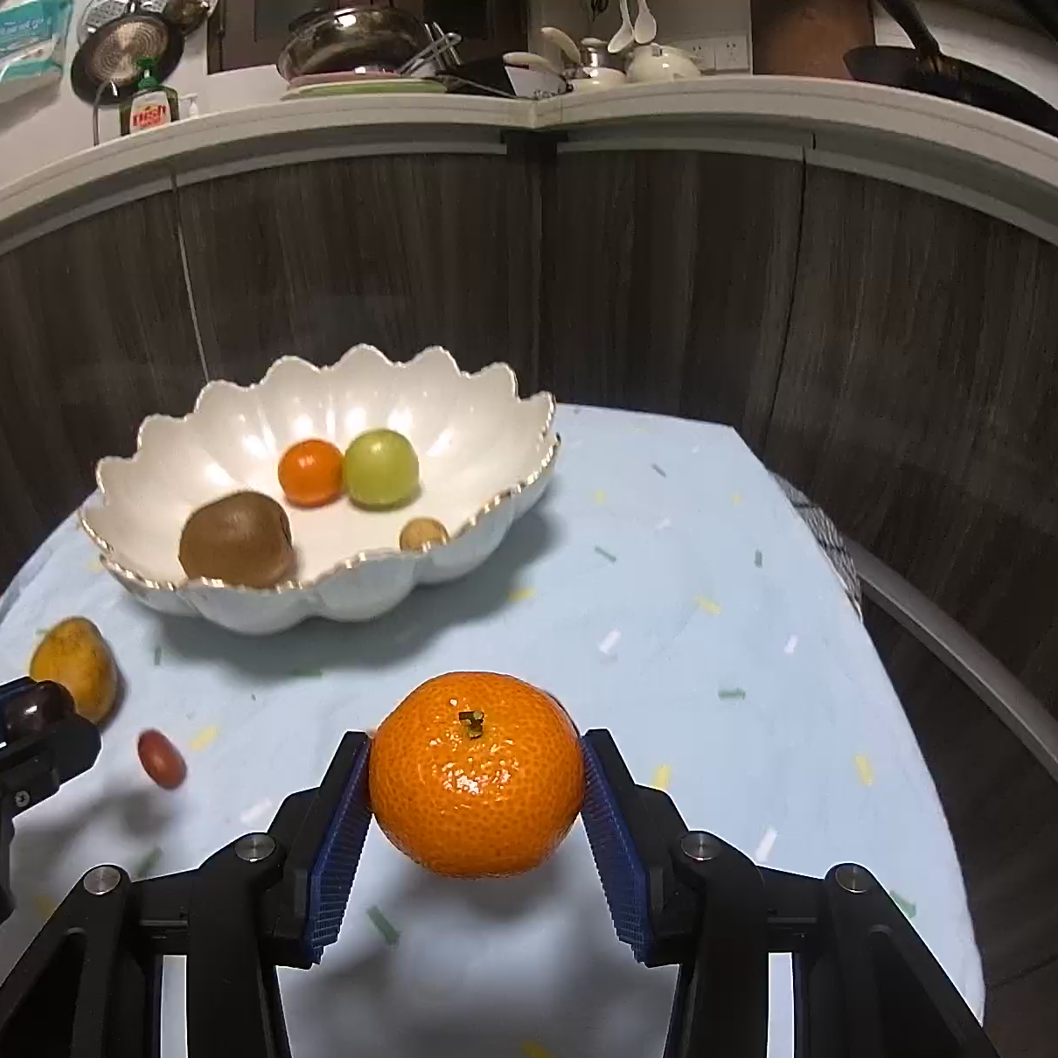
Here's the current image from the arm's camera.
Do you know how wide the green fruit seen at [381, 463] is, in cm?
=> 4.6
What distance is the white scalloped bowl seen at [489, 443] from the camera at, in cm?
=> 34.8
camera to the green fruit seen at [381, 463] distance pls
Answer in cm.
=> 30.7
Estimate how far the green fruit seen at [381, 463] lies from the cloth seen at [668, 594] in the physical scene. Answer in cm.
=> 17.8
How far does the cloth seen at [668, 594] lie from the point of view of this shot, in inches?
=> 10.6
